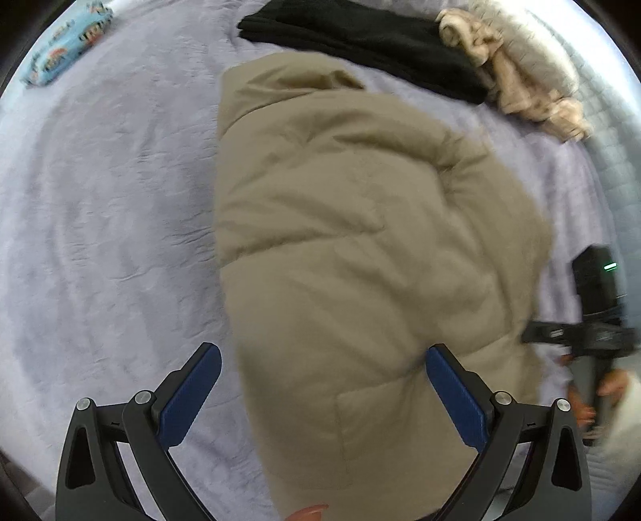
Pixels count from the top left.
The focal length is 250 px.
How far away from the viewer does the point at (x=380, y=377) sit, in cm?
10.6 cm
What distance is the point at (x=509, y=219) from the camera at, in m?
0.136 m
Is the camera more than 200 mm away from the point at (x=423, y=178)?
no
